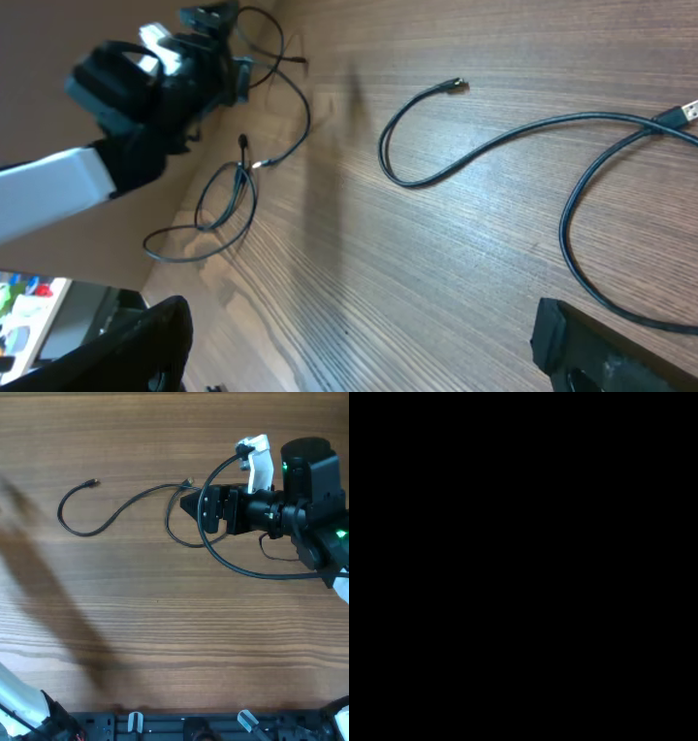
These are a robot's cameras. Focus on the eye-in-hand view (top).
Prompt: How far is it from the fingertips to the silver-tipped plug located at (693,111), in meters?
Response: About 0.320 m.

